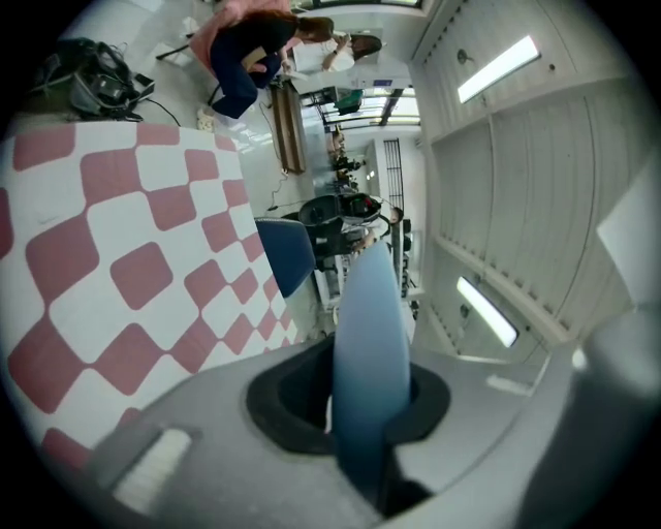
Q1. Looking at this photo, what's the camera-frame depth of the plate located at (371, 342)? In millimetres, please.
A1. 76

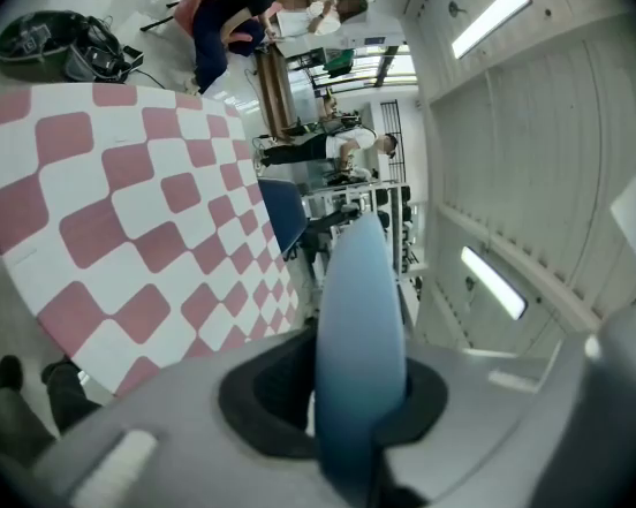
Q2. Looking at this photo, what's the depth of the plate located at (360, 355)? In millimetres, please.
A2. 72

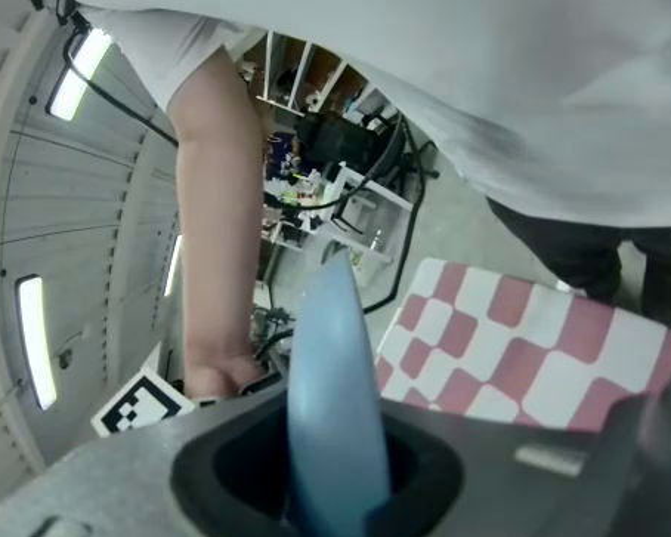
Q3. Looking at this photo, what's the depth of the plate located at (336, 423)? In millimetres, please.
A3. 71

